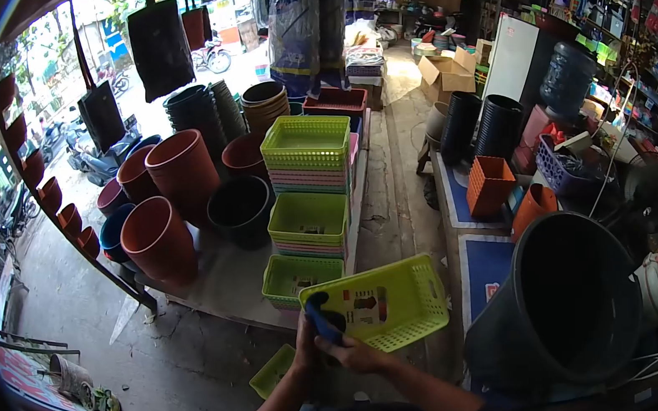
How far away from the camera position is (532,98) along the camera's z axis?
1002 mm

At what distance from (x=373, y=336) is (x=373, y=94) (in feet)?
8.515

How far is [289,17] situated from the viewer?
1.245 feet

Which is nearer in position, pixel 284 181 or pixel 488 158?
pixel 284 181

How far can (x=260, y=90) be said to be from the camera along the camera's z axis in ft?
4.478

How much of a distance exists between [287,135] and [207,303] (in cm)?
85.0

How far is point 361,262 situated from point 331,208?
67.9 centimetres

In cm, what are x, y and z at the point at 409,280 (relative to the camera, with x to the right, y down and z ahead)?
(18.0, 17.3, 54.8)

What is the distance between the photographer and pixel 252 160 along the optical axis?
119.7 cm

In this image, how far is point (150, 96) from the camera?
0.570m

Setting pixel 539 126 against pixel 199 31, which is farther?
pixel 199 31

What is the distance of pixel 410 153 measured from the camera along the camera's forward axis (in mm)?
2295

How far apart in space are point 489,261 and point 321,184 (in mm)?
908

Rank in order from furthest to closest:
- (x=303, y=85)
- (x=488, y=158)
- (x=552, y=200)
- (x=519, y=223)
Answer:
(x=488, y=158) > (x=519, y=223) > (x=552, y=200) > (x=303, y=85)

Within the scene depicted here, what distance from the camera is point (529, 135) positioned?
3.659 ft

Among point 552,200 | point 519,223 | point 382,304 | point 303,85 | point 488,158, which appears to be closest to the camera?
point 303,85

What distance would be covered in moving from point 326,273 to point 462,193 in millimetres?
925

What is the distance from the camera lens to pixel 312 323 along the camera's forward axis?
405mm

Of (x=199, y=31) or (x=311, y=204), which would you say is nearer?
(x=311, y=204)

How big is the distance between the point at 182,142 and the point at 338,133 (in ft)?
2.324

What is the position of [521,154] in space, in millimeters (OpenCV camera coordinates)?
(1151, -316, 1207)

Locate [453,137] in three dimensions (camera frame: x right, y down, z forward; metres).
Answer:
(0.755, -0.421, 1.404)

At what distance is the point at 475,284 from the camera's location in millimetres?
992
